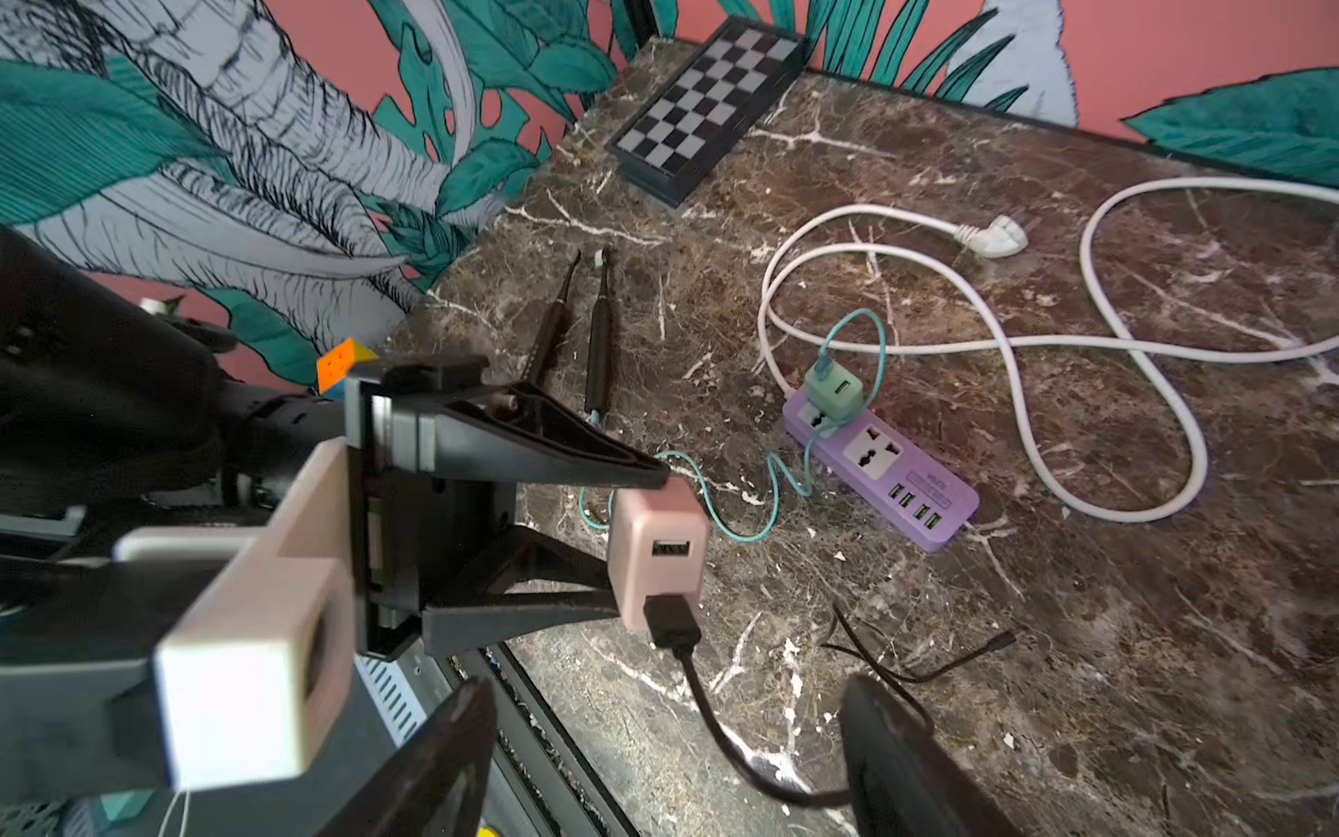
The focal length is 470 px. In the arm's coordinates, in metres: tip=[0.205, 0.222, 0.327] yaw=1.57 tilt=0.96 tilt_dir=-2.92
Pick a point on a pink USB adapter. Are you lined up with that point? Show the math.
Pink USB adapter: pixel (657, 549)
Spot straight below the gripper: (785, 686)
Error right in the image ≈ -0.015 m
Error up in the image ≈ 0.037 m
Image right, in the arm's axes = (cos(yaw), sin(yaw)) = (cos(1.57), sin(1.57)) = (0.001, 1.000)
Image up, in the arm's axes = (-sin(yaw), cos(yaw)) = (-1.000, 0.001)
Move = error right × image right + error up × image up = -0.015 × (0.001, 1.000) + 0.037 × (-1.000, 0.001) = (-0.037, -0.015) m
Goal = tip + move = (0.205, 0.222) + (-0.037, -0.015) = (0.168, 0.207) m
Distance to move = √((-0.037)² + (-0.015)²) = 0.040 m
Lined up (within 0.02 m)? 0.040 ≥ 0.02, so no
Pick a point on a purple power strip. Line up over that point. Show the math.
Purple power strip: pixel (879, 472)
Spot straight below the gripper: (785, 686)
Error right in the image ≈ 0.091 m
Error up in the image ≈ 0.142 m
Image right, in the arm's axes = (cos(yaw), sin(yaw)) = (cos(1.57), sin(1.57)) = (0.001, 1.000)
Image up, in the arm's axes = (-sin(yaw), cos(yaw)) = (-1.000, 0.001)
Move = error right × image right + error up × image up = 0.091 × (0.001, 1.000) + 0.142 × (-1.000, 0.001) = (-0.142, 0.091) m
Goal = tip + move = (0.205, 0.222) + (-0.142, 0.091) = (0.063, 0.313) m
Distance to move = √((-0.142)² + 0.091²) = 0.169 m
Lined up before the move (within 0.02 m)? 0.169 ≥ 0.02, so no
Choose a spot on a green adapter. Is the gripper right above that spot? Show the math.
Green adapter: pixel (832, 391)
Spot straight below the gripper: (785, 686)
Error right in the image ≈ 0.062 m
Error up in the image ≈ 0.188 m
Image right, in the arm's axes = (cos(yaw), sin(yaw)) = (cos(1.57), sin(1.57)) = (0.001, 1.000)
Image up, in the arm's axes = (-sin(yaw), cos(yaw)) = (-1.000, 0.001)
Move = error right × image right + error up × image up = 0.062 × (0.001, 1.000) + 0.188 × (-1.000, 0.001) = (-0.188, 0.062) m
Goal = tip + move = (0.205, 0.222) + (-0.188, 0.062) = (0.017, 0.284) m
Distance to move = √((-0.188)² + 0.062²) = 0.198 m
Lined up (within 0.02 m)? 0.198 ≥ 0.02, so no
